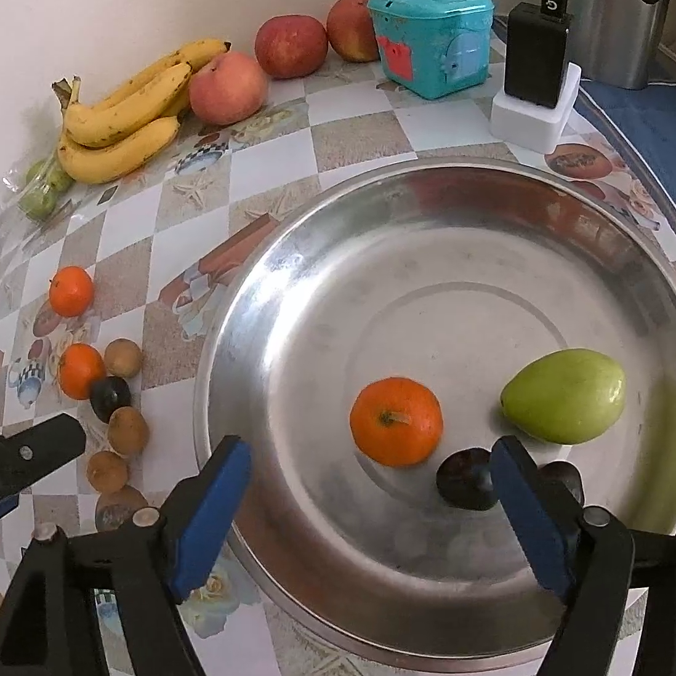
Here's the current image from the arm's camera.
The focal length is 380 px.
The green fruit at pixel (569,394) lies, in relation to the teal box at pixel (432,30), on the right side of it in the image.
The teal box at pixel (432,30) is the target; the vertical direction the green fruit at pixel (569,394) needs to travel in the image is up.
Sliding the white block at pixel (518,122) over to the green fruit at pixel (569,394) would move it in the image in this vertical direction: down.
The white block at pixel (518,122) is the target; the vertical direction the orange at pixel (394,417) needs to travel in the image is up.
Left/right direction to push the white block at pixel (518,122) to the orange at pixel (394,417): left.
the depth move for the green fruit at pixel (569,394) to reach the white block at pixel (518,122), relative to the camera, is farther
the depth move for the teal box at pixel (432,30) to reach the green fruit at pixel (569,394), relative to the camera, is closer
